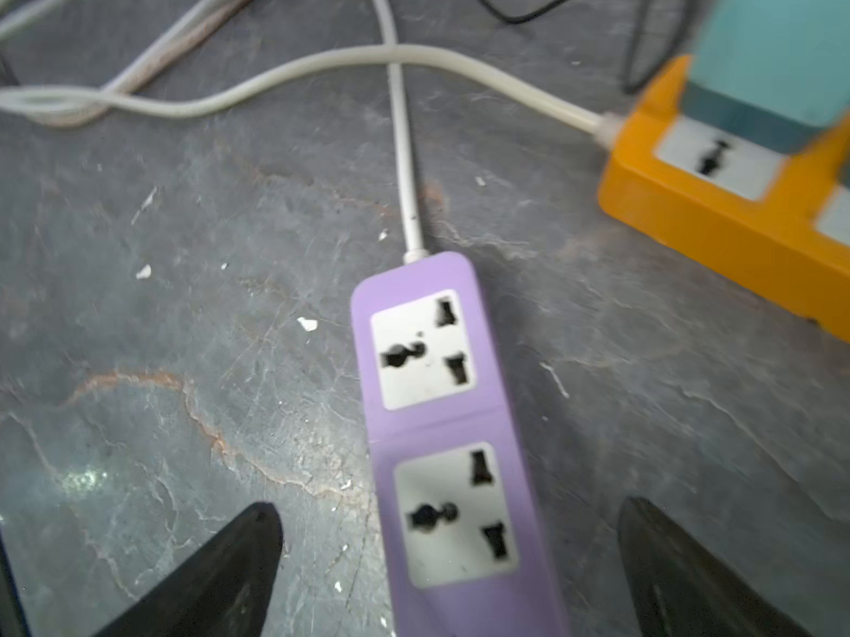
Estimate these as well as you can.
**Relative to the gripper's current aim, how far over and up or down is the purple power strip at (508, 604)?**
Right: 0.7 inches, then down: 1.1 inches.

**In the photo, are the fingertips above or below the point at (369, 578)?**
Above.

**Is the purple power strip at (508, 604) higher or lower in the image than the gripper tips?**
Lower.

